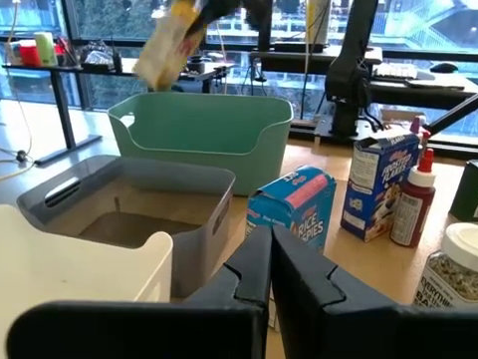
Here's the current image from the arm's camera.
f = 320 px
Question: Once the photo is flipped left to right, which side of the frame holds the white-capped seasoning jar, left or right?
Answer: Left

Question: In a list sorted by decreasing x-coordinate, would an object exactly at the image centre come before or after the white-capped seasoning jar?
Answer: After

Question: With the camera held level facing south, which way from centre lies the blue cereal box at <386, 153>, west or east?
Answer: West

